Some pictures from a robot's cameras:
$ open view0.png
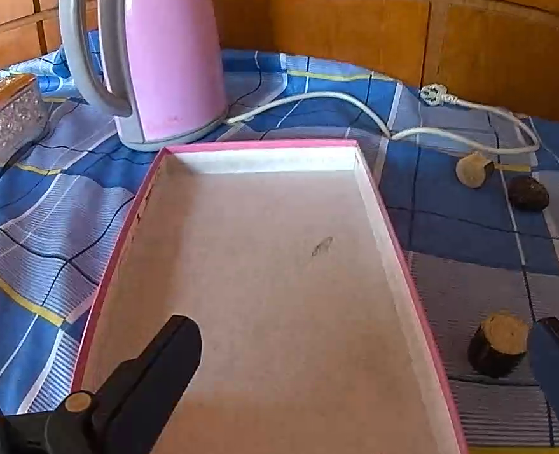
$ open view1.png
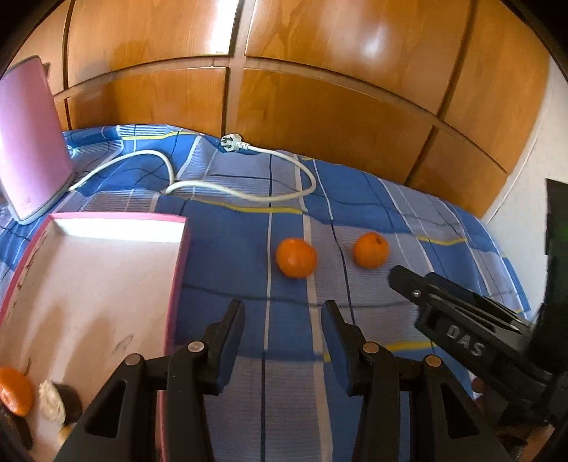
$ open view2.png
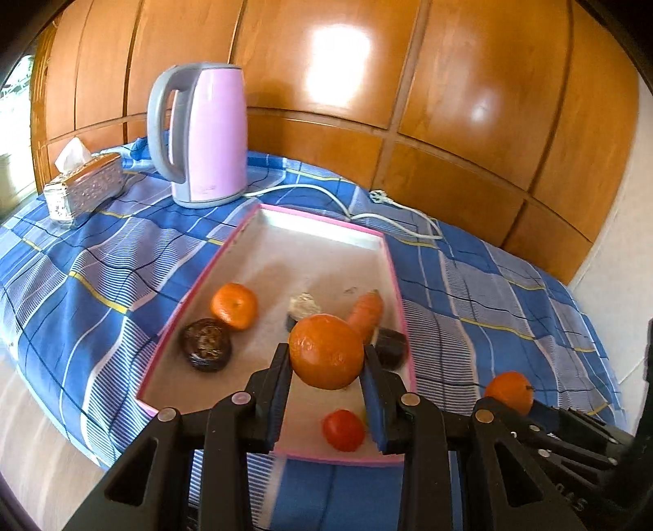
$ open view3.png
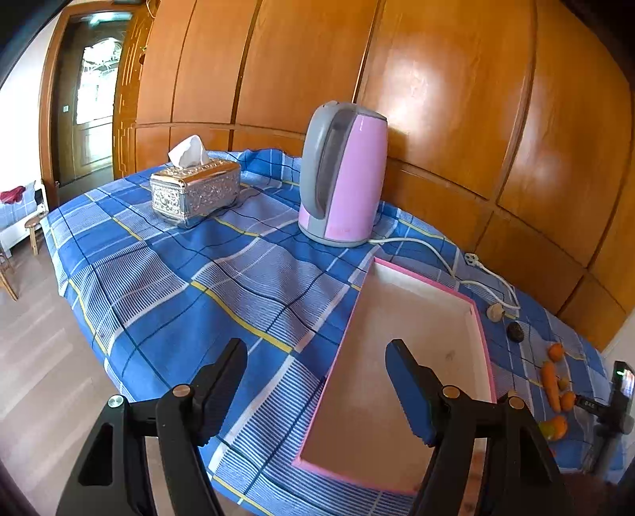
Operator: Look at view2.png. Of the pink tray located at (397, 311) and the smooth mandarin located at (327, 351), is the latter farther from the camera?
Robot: no
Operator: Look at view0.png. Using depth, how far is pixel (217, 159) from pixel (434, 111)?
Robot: 28.9 cm
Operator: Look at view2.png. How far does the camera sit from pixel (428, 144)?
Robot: 45.1 cm
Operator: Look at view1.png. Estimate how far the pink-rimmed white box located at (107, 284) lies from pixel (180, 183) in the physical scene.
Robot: 12.6 cm
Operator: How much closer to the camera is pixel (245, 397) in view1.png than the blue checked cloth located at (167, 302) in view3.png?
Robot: 13.5 cm
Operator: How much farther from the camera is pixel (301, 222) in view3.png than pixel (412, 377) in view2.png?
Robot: 26.9 cm
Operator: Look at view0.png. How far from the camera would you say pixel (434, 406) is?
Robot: 17.5 cm
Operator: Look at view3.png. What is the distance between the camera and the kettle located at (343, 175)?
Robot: 35.3 cm
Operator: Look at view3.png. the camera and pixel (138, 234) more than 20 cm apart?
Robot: yes
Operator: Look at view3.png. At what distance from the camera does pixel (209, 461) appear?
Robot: 14.4 cm
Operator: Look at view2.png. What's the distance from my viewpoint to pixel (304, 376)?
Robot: 10.4 cm
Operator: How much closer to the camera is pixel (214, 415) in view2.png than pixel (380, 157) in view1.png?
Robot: 30.5 cm
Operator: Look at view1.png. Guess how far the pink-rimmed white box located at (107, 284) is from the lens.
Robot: 14.2 cm
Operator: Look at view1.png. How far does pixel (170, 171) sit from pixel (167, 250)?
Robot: 14.5 cm
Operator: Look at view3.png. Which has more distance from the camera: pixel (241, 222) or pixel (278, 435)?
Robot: pixel (241, 222)
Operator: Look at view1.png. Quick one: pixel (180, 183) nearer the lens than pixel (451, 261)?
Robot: yes
